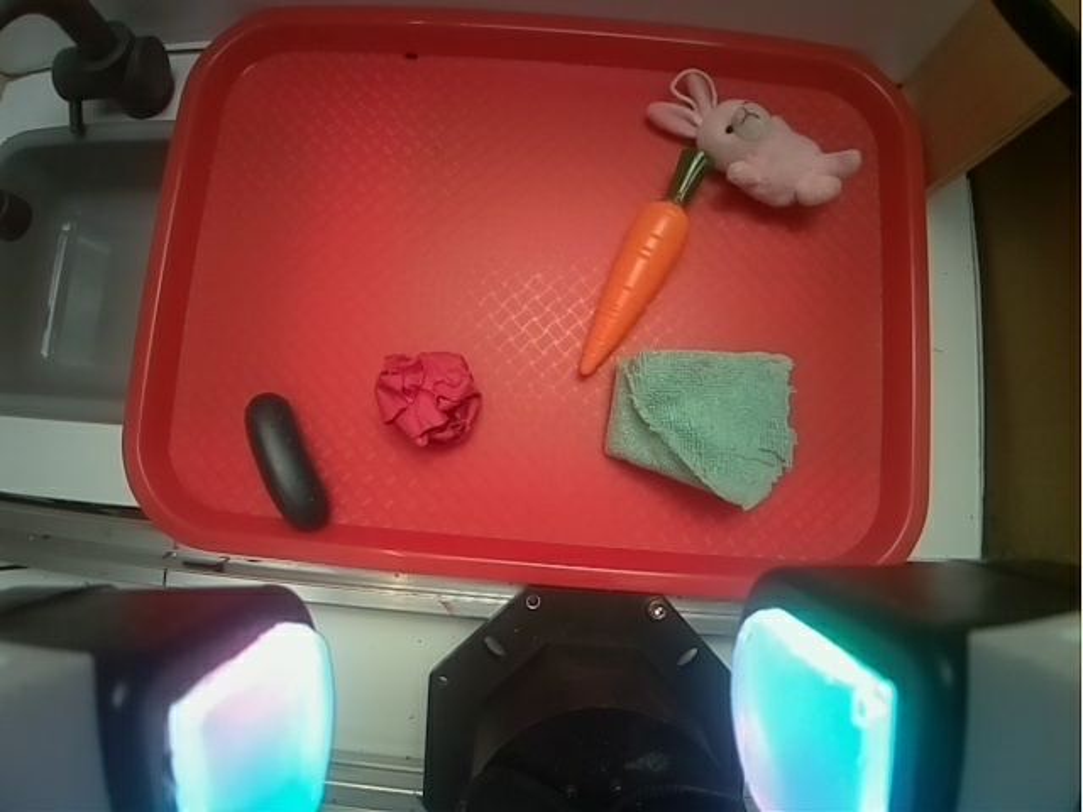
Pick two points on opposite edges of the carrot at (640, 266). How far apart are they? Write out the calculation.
Actual span ≈ 13.3 cm
Opposite edges: (579, 373), (705, 154)
Span in the image = √((705 − 579)² + (373 − 154)²) = 253 px
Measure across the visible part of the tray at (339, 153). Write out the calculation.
Actual span ≈ 40.7 cm
Opposite edges: (150, 264), (927, 336)
Span in the image = √((927 − 150)² + (336 − 264)²) = 780 px
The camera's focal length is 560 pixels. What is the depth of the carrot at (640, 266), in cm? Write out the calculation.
Distance from the camera = focal length × actual span / span in the image = 560 × 13.3 / 253 = 29.4 cm
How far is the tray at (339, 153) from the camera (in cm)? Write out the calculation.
Distance from the camera = focal length × actual span / span in the image = 560 × 40.7 / 780 = 29.2 cm
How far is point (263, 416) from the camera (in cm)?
26.4
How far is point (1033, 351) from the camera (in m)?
0.259
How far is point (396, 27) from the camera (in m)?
0.299
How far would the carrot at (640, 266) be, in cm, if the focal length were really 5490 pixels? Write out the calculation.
Distance from the camera = focal length × actual span / span in the image = 5490 × 13.3 / 253 = 288.6 cm
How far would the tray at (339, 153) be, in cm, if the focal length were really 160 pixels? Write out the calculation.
Distance from the camera = focal length × actual span / span in the image = 160 × 40.7 / 780 = 8.3 cm
